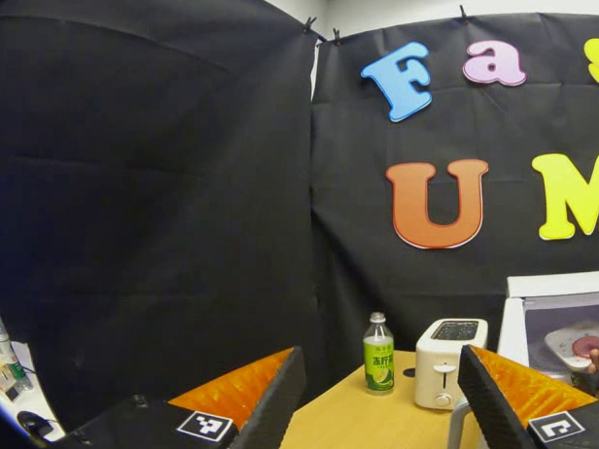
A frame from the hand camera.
How far off is pixel (522, 19) from whoever took this picture, in inches?

around 26.4 inches

How far off is pixel (386, 359) from whoever took this picture, in inches?

around 19.7 inches

How far off is pixel (324, 150) from whoever took this picture, in inches?

around 38.6 inches

How far off is pixel (314, 428) from whoever took this picture, in inches?

around 16.3 inches

